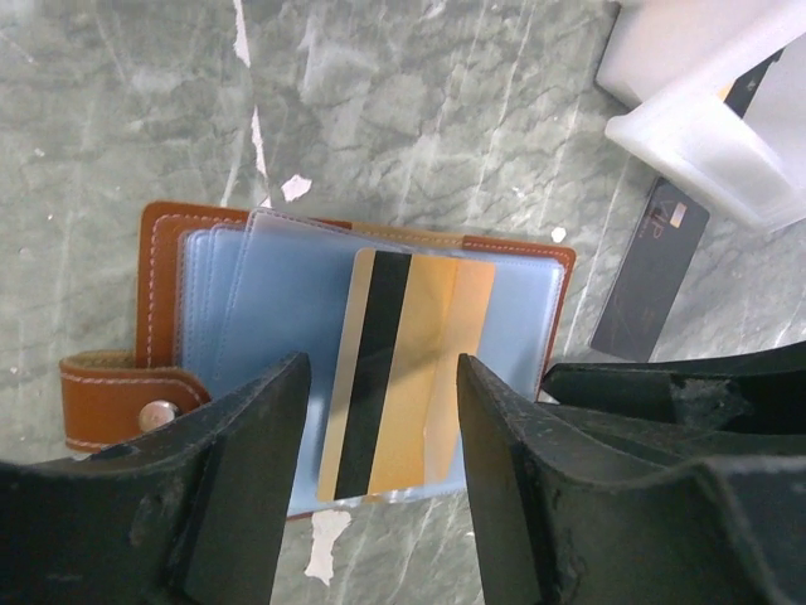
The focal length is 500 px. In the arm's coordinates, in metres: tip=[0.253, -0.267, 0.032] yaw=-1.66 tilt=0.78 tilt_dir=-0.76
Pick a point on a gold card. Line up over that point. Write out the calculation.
Gold card: pixel (403, 372)
Where the gripper would land: (388, 356)
Error right in the image ≈ 0.006 m
Error up in the image ≈ -0.008 m
Image right, in the arm's axes = (cos(yaw), sin(yaw)) = (cos(-1.66), sin(-1.66)) = (-0.089, -0.996)
Image up, in the arm's axes = (-sin(yaw), cos(yaw)) = (0.996, -0.089)
Move = error right × image right + error up × image up = 0.006 × (-0.089, -0.996) + (-0.008) × (0.996, -0.089) = (-0.009, -0.005) m
Target = tip + move = (0.253, -0.267) + (-0.009, -0.005) = (0.244, -0.272) m
Length of the move = √((-0.009)² + (-0.005)²) = 0.010 m
Lined up to begin with (within 0.02 m)? 0.010 < 0.02, so yes
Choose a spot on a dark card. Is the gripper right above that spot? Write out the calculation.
Dark card: pixel (760, 78)
Where the gripper would land: (388, 356)
Error right in the image ≈ 0.197 m
Error up in the image ≈ 0.095 m
Image right, in the arm's axes = (cos(yaw), sin(yaw)) = (cos(-1.66), sin(-1.66)) = (-0.089, -0.996)
Image up, in the arm's axes = (-sin(yaw), cos(yaw)) = (0.996, -0.089)
Move = error right × image right + error up × image up = 0.197 × (-0.089, -0.996) + 0.095 × (0.996, -0.089) = (0.077, -0.205) m
Target = tip + move = (0.253, -0.267) + (0.077, -0.205) = (0.330, -0.472) m
Length of the move = √(0.077² + (-0.205)²) = 0.219 m
Lined up (within 0.02 m)? 0.219 ≥ 0.02, so no
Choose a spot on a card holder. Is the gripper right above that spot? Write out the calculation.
Card holder: pixel (164, 252)
Where the gripper would land: (388, 356)
Error right in the image ≈ -0.061 m
Error up in the image ≈ 0.038 m
Image right, in the arm's axes = (cos(yaw), sin(yaw)) = (cos(-1.66), sin(-1.66)) = (-0.089, -0.996)
Image up, in the arm's axes = (-sin(yaw), cos(yaw)) = (0.996, -0.089)
Move = error right × image right + error up × image up = -0.061 × (-0.089, -0.996) + 0.038 × (0.996, -0.089) = (0.043, 0.057) m
Target = tip + move = (0.253, -0.267) + (0.043, 0.057) = (0.296, -0.210) m
Length of the move = √(0.043² + 0.057²) = 0.071 m
Lined up (within 0.02 m)? 0.071 ≥ 0.02, so no
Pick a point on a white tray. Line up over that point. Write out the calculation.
White tray: pixel (686, 120)
Where the gripper would land: (388, 356)
Error right in the image ≈ 0.094 m
Error up in the image ≈ 0.072 m
Image right, in the arm's axes = (cos(yaw), sin(yaw)) = (cos(-1.66), sin(-1.66)) = (-0.089, -0.996)
Image up, in the arm's axes = (-sin(yaw), cos(yaw)) = (0.996, -0.089)
Move = error right × image right + error up × image up = 0.094 × (-0.089, -0.996) + 0.072 × (0.996, -0.089) = (0.063, -0.100) m
Target = tip + move = (0.253, -0.267) + (0.063, -0.100) = (0.316, -0.367) m
Length of the move = √(0.063² + (-0.100)²) = 0.118 m
Lined up to begin with (within 0.02 m)? 0.118 ≥ 0.02, so no
